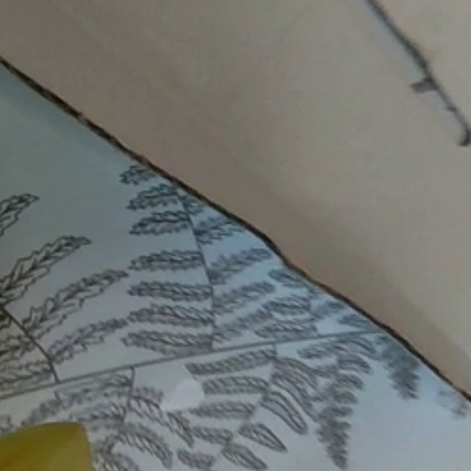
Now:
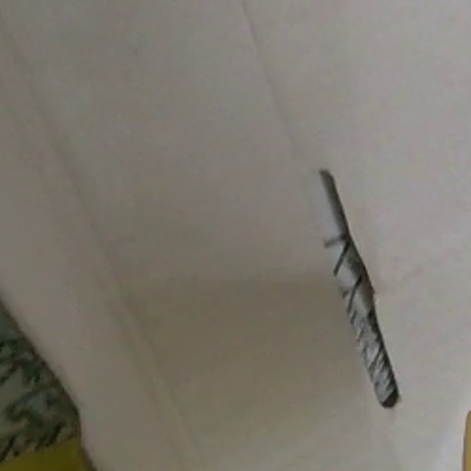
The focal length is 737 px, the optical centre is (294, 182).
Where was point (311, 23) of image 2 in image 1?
out of view
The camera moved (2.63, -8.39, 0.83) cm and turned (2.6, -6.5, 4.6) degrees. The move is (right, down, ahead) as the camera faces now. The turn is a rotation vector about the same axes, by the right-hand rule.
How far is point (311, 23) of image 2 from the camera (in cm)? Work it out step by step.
In image 1: out of view, so can't triangulate
Depth ≈ 10.5 cm
